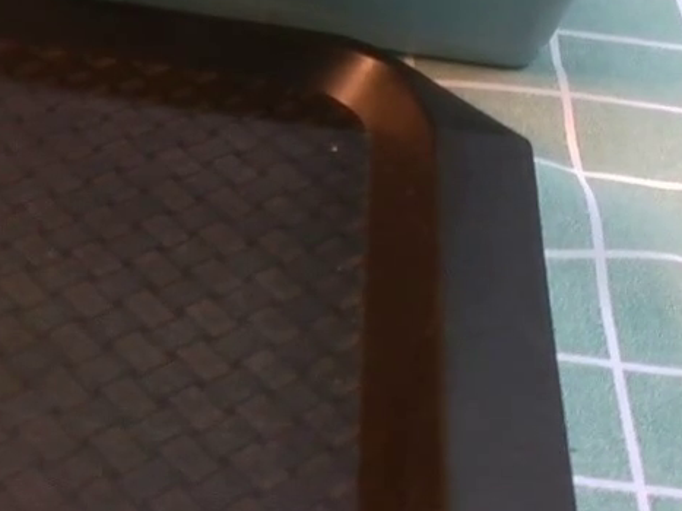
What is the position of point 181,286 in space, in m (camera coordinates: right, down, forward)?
(-0.039, 0.008, 0.320)

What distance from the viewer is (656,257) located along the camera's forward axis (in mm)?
360

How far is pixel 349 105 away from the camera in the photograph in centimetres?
38.8

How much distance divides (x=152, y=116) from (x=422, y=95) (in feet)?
0.247

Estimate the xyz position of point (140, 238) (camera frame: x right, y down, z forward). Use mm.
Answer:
(-50, -4, 331)

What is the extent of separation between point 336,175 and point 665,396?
10.6 cm

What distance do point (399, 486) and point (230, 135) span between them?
5.55 inches

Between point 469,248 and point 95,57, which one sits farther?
point 95,57

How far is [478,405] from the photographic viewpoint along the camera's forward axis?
0.263 metres

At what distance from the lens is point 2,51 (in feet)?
1.260

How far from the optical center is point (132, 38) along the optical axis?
1.282 ft

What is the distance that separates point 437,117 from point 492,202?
0.040 m

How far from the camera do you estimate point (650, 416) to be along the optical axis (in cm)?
31.3

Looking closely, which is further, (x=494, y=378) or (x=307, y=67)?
(x=307, y=67)

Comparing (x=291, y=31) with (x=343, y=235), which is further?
(x=291, y=31)

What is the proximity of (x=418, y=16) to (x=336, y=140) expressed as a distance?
0.057 m

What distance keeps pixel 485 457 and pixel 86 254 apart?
4.76 inches

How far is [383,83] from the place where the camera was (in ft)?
1.249

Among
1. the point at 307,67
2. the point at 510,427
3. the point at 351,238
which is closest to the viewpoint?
the point at 510,427

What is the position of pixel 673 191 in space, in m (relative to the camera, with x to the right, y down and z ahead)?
(0.095, -0.018, 0.385)

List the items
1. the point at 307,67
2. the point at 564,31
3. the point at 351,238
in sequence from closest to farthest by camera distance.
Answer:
1. the point at 351,238
2. the point at 307,67
3. the point at 564,31

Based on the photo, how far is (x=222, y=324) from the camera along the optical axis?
1.020 feet

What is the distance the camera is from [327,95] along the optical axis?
390 millimetres
